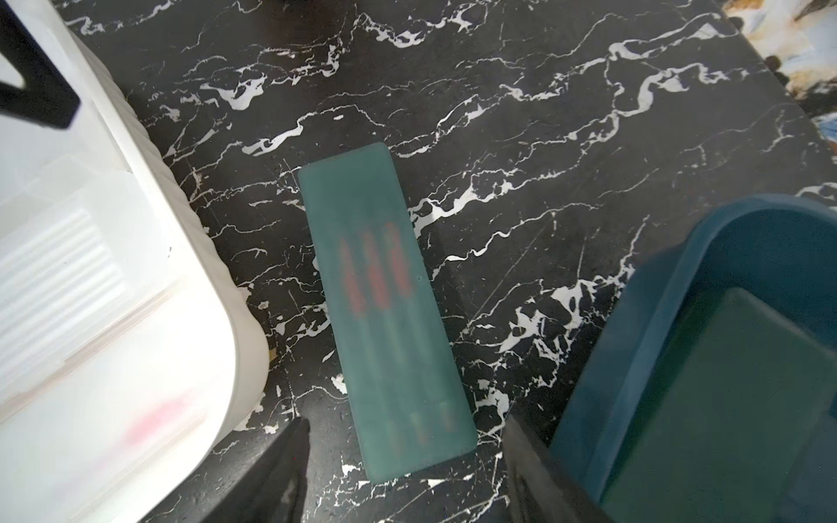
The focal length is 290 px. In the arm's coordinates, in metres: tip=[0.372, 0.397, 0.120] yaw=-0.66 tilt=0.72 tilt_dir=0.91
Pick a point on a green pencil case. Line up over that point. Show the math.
Green pencil case: at (411, 412)
Spot straight below the gripper: (407, 394)
Error right in the image ≈ 0.002 m
Error up in the image ≈ -0.010 m
Image right, in the arm's axes = (cos(yaw), sin(yaw)) = (cos(-0.66), sin(-0.66)) = (0.790, -0.613)
Image up, in the arm's axes = (-sin(yaw), cos(yaw)) = (0.613, 0.790)
Move = error right × image right + error up × image up = 0.002 × (0.790, -0.613) + (-0.010) × (0.613, 0.790) = (-0.005, -0.009) m
New position = tip + move = (0.372, 0.397) + (-0.005, -0.009) = (0.367, 0.388) m
Distance to move = √((-0.005)² + (-0.009)²) = 0.010 m
Lined up already (within 0.02 m)? 0.010 < 0.02, so yes
